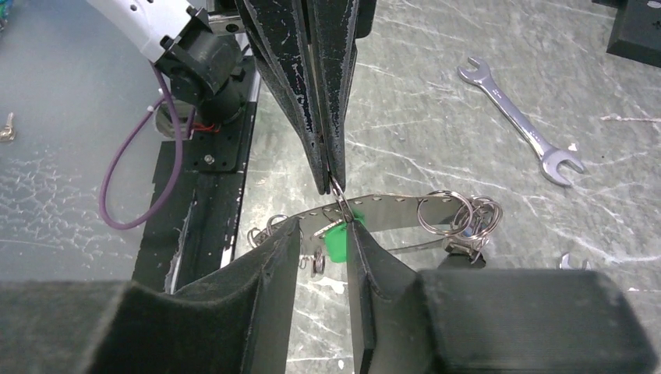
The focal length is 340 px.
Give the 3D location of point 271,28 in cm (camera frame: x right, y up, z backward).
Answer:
(-2.2, 5.3, -11.3)

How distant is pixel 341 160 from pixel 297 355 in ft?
1.00

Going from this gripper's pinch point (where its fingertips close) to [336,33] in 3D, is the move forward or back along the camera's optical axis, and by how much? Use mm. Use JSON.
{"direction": "back", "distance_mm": 34}

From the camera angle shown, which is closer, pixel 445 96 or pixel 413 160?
pixel 413 160

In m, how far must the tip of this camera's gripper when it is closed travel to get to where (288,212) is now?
0.29

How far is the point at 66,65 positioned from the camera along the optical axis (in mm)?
554

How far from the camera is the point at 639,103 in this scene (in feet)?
1.52

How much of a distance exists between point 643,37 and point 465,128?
29.2 centimetres

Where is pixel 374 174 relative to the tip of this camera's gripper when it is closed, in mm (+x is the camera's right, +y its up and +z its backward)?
(55, 33, -295)

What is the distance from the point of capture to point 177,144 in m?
0.39

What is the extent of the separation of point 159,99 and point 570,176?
1.913 ft

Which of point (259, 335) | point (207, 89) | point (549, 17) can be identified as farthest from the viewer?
point (549, 17)

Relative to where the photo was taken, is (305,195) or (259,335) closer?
(259,335)

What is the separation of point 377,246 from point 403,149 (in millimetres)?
365

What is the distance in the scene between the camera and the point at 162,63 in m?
0.36

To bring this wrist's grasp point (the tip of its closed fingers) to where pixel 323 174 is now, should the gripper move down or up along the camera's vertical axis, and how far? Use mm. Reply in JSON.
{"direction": "up", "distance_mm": 23}

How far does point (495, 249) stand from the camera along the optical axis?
39.7 cm

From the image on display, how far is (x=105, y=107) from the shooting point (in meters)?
0.51

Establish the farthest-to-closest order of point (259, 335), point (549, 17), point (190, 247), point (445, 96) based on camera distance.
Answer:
point (549, 17) → point (445, 96) → point (190, 247) → point (259, 335)

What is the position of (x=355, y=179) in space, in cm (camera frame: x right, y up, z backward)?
(2.4, 0.8, -44.3)

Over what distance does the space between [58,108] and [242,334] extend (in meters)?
0.64

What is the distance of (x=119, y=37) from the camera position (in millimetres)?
571

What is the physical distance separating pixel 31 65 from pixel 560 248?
83.7cm

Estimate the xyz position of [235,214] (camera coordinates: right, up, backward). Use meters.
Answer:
(-0.129, -0.037, -0.433)

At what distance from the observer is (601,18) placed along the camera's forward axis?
52.9 centimetres

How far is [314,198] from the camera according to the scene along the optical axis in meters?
0.44

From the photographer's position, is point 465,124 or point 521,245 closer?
point 521,245
